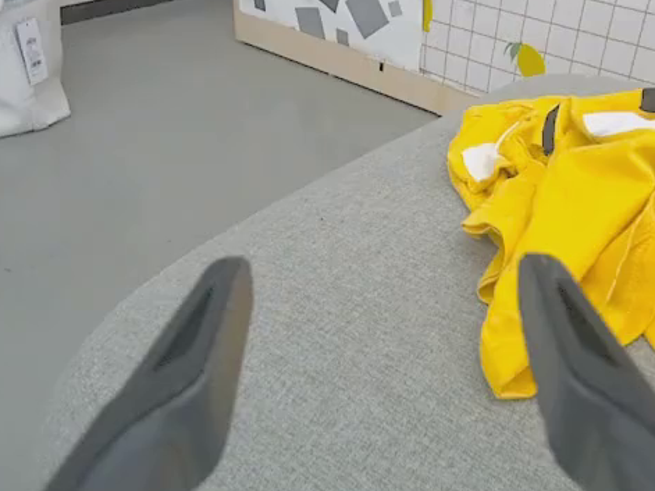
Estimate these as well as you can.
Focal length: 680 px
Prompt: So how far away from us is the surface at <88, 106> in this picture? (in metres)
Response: 1.446

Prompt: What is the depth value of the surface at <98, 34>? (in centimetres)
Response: 182.2

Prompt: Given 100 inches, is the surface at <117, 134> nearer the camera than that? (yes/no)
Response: Yes

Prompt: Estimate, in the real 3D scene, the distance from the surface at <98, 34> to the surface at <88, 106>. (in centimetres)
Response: 47.6

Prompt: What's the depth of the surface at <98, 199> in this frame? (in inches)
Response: 45.0

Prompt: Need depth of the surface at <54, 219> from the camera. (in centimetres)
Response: 109.8

